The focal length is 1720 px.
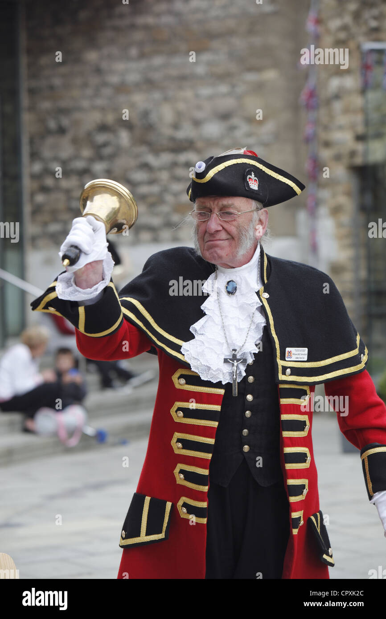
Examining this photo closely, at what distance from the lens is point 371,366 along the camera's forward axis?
1816 cm

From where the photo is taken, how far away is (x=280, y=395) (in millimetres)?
4980

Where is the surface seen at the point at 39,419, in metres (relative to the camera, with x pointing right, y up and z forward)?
(-1.36, -0.98, 15.30)

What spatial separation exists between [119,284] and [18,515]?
8.83m

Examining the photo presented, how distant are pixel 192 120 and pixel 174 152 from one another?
0.52m

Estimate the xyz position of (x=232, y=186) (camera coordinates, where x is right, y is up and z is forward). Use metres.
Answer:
(0.11, 0.35, 4.94)

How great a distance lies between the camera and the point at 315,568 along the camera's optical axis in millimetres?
5195

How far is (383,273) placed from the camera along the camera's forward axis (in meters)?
19.0

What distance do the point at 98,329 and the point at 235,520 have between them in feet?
2.81

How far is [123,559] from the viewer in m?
5.16

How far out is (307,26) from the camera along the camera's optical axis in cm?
2087

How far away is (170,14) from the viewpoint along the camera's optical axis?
23250 millimetres

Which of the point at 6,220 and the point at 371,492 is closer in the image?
the point at 371,492

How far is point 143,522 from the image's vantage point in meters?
5.02

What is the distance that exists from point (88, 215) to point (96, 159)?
19750 millimetres

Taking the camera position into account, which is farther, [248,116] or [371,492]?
[248,116]

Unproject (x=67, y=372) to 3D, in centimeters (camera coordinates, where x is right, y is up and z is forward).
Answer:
(-118, -59, 1614)

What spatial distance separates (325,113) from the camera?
20125 millimetres

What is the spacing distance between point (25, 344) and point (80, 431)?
3.11ft

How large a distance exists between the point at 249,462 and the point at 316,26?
1571 centimetres

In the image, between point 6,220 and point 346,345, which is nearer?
point 346,345
